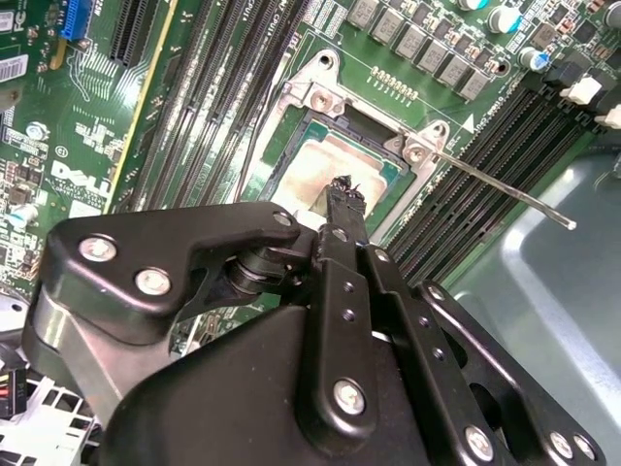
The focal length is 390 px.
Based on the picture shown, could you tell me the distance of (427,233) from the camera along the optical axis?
0.19 meters

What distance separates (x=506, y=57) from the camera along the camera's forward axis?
0.487 ft

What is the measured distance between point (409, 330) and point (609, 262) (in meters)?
0.11

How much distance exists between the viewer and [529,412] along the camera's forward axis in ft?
0.29

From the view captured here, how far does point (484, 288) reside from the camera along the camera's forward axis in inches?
7.55

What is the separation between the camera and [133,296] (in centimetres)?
6.4

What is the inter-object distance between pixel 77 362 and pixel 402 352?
0.07 meters

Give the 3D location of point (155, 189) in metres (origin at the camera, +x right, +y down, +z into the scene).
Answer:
(-0.070, -0.019, 0.174)

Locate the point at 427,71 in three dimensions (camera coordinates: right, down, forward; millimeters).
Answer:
(45, -61, 146)

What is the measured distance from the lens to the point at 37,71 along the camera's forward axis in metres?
0.13

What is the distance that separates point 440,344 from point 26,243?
0.663ft

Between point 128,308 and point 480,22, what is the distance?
151mm

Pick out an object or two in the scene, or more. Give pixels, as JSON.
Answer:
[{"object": "thin locking lever", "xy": [506, 189]}]

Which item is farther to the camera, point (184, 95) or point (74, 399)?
point (74, 399)

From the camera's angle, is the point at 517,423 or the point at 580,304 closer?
the point at 517,423

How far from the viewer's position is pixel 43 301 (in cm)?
6.7

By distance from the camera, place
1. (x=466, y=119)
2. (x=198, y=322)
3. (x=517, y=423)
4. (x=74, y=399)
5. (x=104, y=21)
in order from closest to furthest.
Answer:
(x=517, y=423) < (x=104, y=21) < (x=466, y=119) < (x=198, y=322) < (x=74, y=399)

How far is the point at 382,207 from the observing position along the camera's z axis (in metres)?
0.18
